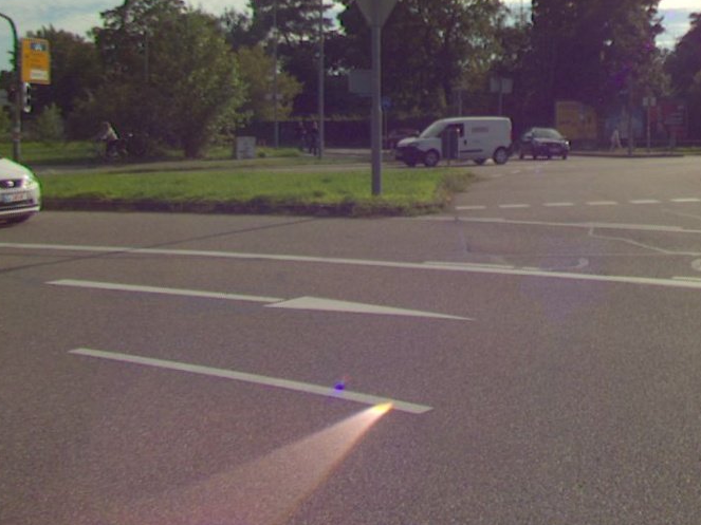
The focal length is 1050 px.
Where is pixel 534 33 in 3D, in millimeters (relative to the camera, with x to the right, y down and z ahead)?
(13248, -16070, 74967)

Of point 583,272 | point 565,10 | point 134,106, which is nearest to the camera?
point 583,272

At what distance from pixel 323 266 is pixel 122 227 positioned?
19.4 ft

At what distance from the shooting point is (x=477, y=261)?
11109 mm

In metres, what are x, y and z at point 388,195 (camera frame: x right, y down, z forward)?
(0.68, -1.11, 18.47)

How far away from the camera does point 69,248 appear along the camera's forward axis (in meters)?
14.2

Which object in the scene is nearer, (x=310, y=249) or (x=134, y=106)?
(x=310, y=249)

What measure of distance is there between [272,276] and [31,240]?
5886 mm

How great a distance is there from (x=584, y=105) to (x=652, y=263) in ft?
204

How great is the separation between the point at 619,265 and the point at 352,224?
19.6 ft

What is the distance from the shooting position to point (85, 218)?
18247 mm

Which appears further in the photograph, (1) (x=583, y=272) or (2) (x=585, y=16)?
(2) (x=585, y=16)

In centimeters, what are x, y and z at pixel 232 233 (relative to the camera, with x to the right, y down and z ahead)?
(-154, -40, 1501)

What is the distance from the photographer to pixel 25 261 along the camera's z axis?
13040mm

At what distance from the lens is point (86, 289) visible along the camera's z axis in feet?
34.7

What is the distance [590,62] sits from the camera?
71.9m

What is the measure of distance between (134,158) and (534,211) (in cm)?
3526

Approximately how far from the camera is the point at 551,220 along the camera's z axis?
1514cm

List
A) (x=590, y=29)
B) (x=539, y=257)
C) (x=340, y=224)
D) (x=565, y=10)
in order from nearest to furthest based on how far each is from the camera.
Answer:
(x=539, y=257) < (x=340, y=224) < (x=590, y=29) < (x=565, y=10)

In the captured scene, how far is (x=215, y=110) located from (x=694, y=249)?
40.1 meters

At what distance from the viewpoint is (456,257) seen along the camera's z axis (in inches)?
457

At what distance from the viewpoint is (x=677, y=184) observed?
2339 cm
